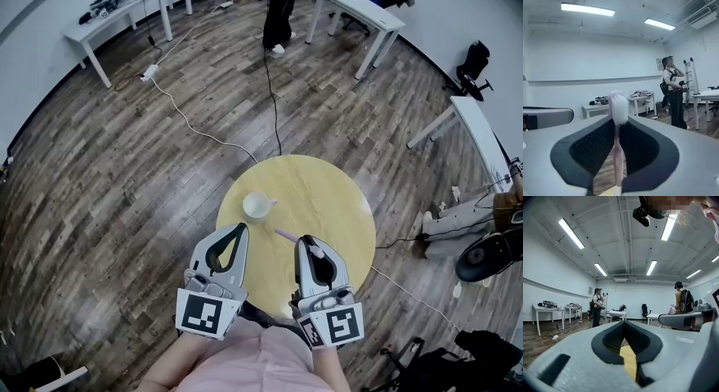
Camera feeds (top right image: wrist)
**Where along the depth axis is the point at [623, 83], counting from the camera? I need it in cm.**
Depth: 355 centimeters.

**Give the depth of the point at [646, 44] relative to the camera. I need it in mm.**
3834 millimeters or so.

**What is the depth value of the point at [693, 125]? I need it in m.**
Roughly 2.17 meters from the viewpoint.

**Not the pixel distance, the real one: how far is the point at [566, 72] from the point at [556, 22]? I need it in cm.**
Approximately 154 centimeters.

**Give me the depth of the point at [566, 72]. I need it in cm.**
Close to 277 centimeters.

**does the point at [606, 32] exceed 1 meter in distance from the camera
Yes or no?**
yes

